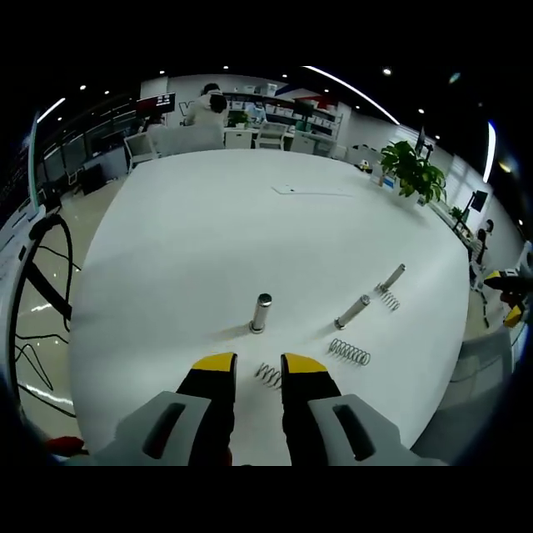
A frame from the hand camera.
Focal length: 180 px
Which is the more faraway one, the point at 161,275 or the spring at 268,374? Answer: The point at 161,275
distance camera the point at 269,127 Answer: 205.5 centimeters
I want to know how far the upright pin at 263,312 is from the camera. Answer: 14.7 centimeters
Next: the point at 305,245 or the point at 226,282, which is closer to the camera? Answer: The point at 226,282
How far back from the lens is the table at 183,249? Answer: 24.5 centimeters
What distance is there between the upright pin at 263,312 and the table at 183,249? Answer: 16.9 centimeters
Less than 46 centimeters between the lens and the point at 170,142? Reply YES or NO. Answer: NO
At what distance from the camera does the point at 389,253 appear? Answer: 31.5 centimeters
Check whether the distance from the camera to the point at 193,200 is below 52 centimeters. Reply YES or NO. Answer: YES
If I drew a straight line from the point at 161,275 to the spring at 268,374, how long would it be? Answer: 18.0 centimeters
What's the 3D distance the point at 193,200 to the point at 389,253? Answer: 45.0 centimeters
